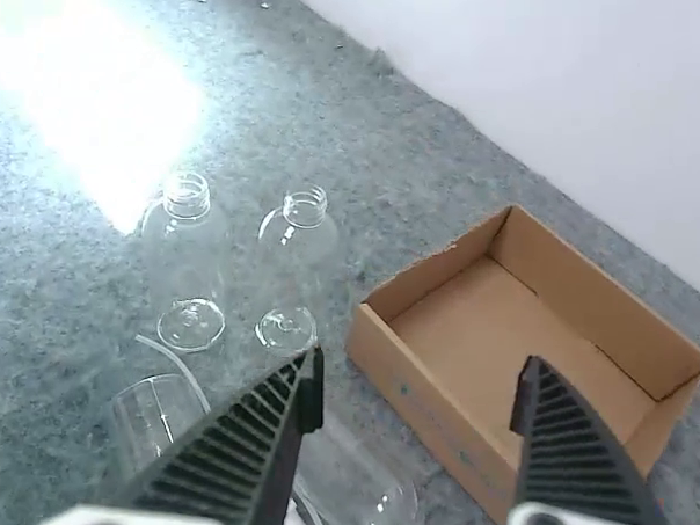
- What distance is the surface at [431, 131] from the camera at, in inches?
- Its depth is about 19.9 inches.
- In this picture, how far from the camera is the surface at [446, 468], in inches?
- 11.5 inches from the camera.
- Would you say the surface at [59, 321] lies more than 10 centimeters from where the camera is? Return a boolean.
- true
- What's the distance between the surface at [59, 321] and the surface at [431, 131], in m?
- My estimate is 0.353 meters.
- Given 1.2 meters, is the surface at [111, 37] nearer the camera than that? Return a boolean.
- true
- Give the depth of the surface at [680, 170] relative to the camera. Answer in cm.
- Roughly 40.3 centimeters from the viewpoint.
